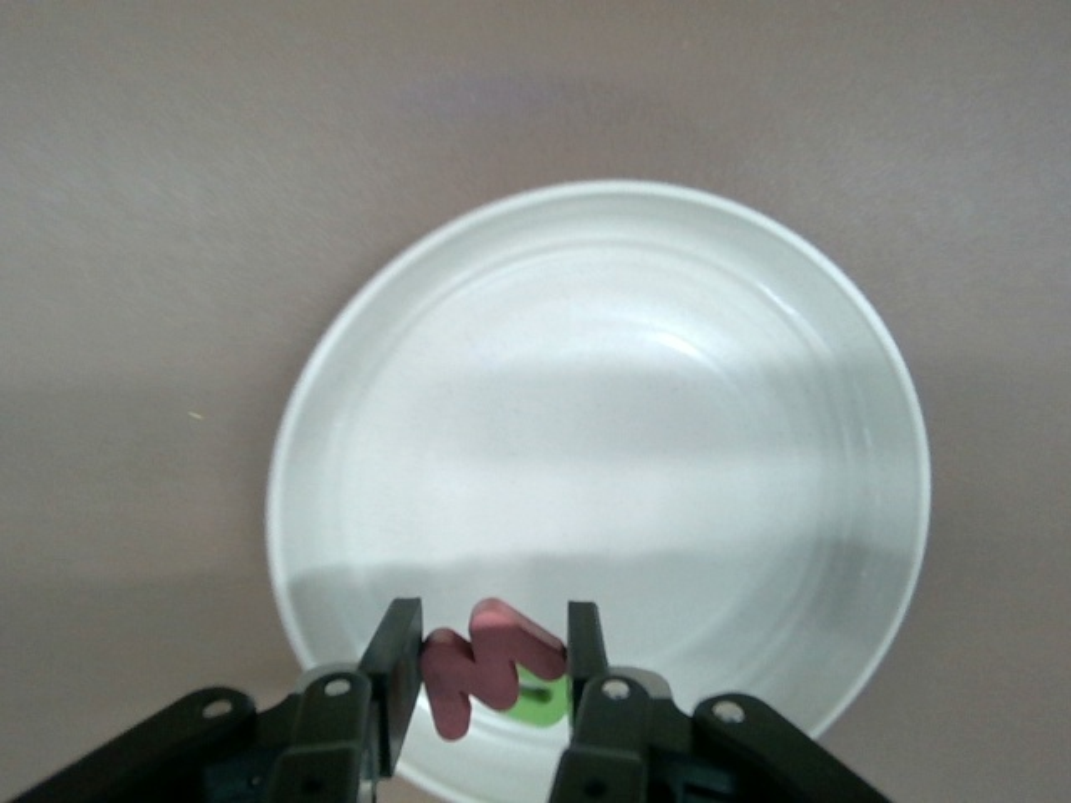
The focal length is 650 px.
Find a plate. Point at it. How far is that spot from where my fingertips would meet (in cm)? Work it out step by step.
Where the fingertips would meet: at (497, 639), depth ≈ 16.4 cm
Plate: at (611, 393), depth ≈ 20.5 cm
Forward = object depth - fingertip depth = 20.5 - 16.4 = 4.1 cm
Right of the fingertips ≈ 3.4 cm
Down from the fingertips ≈ -6.3 cm
Total distance = √(forward² + right² + down²) = √(4.1² + 3.4² + (-6.3)²) = 8.2 cm
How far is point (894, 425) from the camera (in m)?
0.199
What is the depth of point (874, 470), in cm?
20.6
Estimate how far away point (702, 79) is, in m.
0.199
